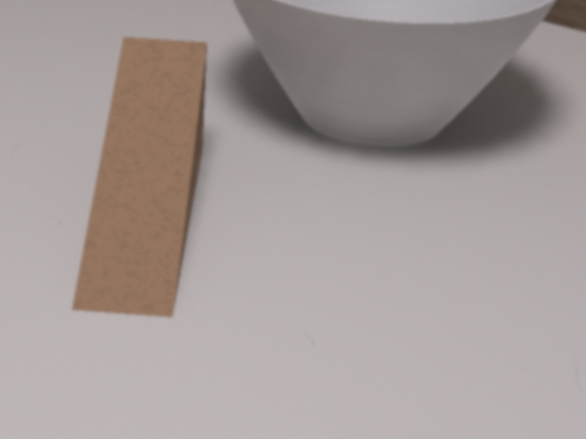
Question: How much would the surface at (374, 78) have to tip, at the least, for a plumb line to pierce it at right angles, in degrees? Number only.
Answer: 60

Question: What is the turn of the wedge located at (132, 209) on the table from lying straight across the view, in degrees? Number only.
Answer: 89

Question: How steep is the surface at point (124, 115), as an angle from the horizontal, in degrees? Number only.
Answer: 21

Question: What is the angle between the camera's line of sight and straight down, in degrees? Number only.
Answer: 61

